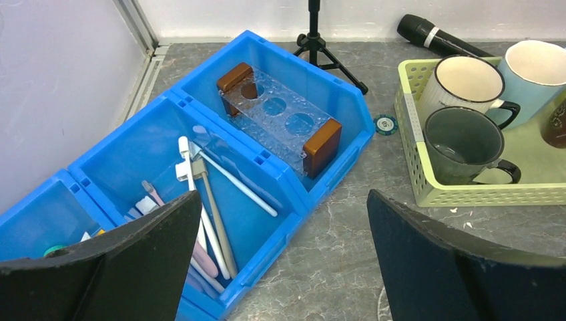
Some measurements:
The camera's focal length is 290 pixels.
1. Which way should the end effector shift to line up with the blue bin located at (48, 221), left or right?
left
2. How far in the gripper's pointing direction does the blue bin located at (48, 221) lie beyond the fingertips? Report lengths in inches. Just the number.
3.2
